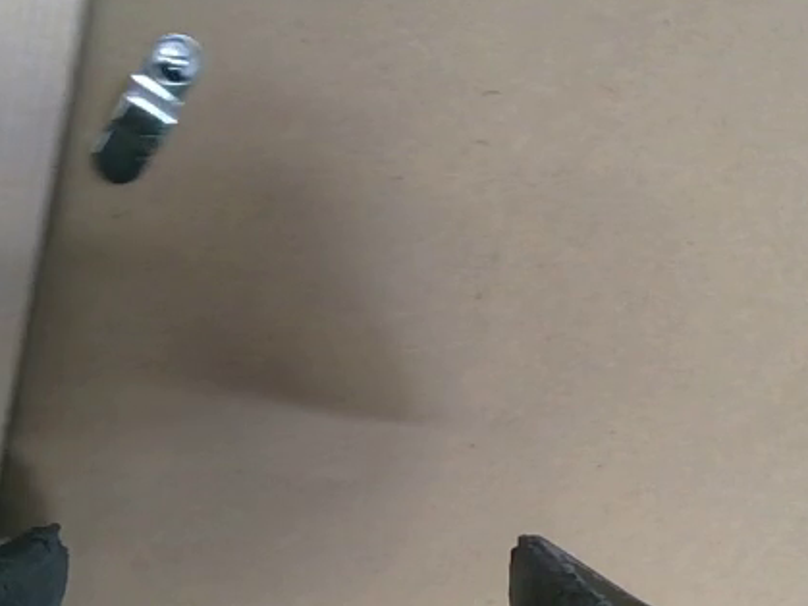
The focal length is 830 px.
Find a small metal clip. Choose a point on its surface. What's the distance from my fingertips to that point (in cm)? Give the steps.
Where the fingertips would meet: pixel (288, 549), depth: about 14.8 cm
Small metal clip: pixel (153, 101), depth: about 13.0 cm
Ahead = object depth - fingertip depth = 13.0 - 14.8 = -1.8 cm
Right of the fingertips: about -2.0 cm
Down from the fingertips: about -7.3 cm
Distance = sqrt(ahead^2 + right^2 + down^2) = sqrt((-1.8)^2 + (-2.0)^2 + (-7.3)^2) = 7.8 cm
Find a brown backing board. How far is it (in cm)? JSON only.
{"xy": [612, 251], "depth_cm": 17.2}
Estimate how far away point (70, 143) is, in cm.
12.9
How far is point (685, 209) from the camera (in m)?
0.172
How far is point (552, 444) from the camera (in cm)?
19.5
